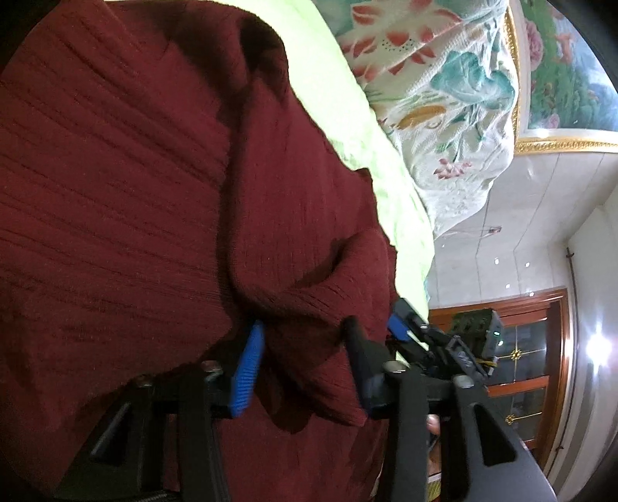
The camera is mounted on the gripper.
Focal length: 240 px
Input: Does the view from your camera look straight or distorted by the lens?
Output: Distorted, like a wide-angle lens
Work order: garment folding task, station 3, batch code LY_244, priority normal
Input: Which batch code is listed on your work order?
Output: LY_244
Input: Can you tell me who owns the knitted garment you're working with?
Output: No, I can't tell from the photo.
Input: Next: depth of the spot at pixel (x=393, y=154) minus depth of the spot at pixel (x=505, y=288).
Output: -0.933 m
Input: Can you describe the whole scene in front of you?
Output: My gripper's black jaws with blue pads are over a dark red knit garment bunched up on a pale green cloth. Beyond it are a floral-patterned fabric, a gold-framed picture, pale walls and a wooden-framed door or cabinet with glass panes. Another black gripper-like device with a blue part is visible on the right.
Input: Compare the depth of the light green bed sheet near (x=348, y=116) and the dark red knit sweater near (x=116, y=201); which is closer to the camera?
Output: The dark red knit sweater
